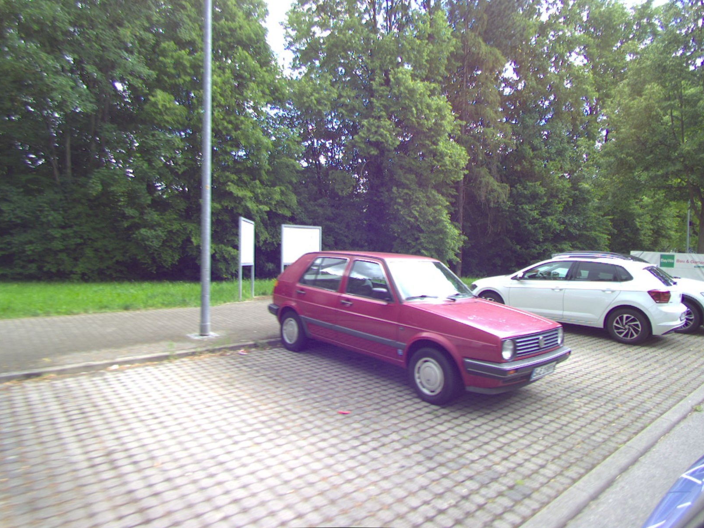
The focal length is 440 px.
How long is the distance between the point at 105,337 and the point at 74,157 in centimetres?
1881

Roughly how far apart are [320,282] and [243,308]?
323 cm

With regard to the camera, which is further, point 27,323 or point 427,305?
point 27,323

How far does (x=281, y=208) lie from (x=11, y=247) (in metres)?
11.8

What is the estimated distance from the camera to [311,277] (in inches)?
266

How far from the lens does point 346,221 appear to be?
23.6 m

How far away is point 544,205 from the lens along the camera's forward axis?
25720 mm

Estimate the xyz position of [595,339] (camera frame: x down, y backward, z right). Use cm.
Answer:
(127, -778, 428)

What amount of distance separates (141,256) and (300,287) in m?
14.2

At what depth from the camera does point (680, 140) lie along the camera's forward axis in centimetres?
1442

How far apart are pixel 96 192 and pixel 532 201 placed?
21.8 m

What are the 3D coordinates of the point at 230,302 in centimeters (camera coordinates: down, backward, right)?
(84, -998, -279)

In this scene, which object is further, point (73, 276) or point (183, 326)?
point (73, 276)

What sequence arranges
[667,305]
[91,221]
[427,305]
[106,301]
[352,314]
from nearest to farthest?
[427,305] → [352,314] → [667,305] → [106,301] → [91,221]

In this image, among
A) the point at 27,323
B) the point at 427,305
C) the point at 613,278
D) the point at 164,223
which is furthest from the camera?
the point at 164,223

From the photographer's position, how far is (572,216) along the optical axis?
26696 mm

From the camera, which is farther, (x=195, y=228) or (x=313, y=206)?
(x=313, y=206)

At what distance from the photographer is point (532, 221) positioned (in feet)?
83.9

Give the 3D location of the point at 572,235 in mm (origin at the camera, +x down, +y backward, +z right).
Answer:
(-1703, -27395, 13698)

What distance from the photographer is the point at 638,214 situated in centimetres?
2954

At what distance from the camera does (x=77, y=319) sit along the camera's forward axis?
7.22m

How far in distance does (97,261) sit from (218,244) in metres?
5.55

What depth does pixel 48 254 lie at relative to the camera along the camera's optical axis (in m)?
18.8
